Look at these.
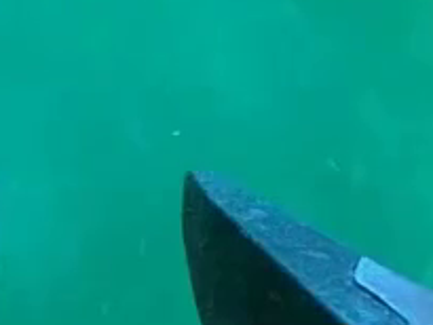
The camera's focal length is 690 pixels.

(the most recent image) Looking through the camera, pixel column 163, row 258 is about 8.4 inches away.
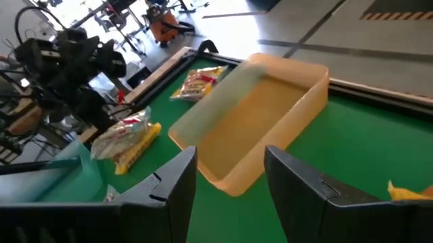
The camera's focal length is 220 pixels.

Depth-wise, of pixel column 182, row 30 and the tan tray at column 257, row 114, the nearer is the tan tray at column 257, row 114.
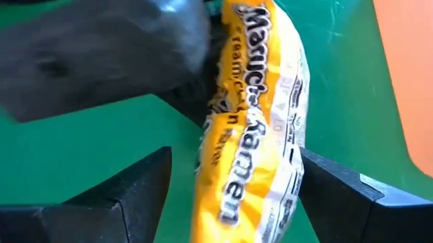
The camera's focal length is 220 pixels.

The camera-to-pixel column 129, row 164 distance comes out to 6.9 inches.
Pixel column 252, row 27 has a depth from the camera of 3.0 inches.
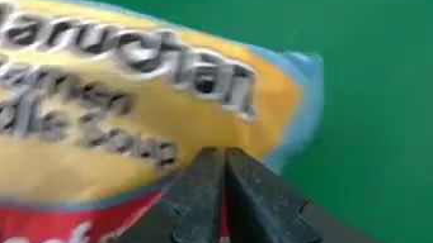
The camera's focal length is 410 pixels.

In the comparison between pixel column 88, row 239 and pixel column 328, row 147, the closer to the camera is pixel column 88, row 239.
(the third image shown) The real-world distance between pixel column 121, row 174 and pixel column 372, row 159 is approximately 6.7 inches.
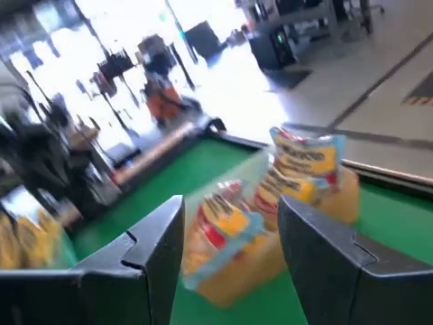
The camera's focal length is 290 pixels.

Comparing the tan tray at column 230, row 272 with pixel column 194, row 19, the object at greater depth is pixel column 194, row 19.
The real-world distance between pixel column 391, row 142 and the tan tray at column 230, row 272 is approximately 76.9 inches.
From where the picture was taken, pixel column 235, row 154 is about 30.9 inches away.
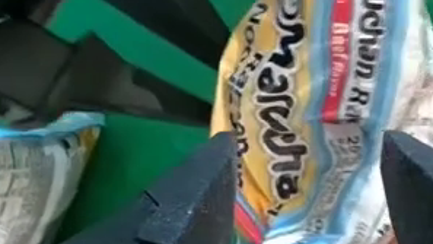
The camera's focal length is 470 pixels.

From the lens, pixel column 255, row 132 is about 5.7 inches away.
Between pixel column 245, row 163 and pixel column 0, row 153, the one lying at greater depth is pixel column 0, row 153.
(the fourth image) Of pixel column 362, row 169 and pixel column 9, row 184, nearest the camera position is pixel column 9, row 184.
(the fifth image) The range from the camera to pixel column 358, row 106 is 96.6 inches.
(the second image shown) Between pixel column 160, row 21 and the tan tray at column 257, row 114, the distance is 118.3 inches.
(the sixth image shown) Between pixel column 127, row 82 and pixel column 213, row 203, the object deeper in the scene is pixel column 127, row 82.
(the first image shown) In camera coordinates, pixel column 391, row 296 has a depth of 2.9 inches.
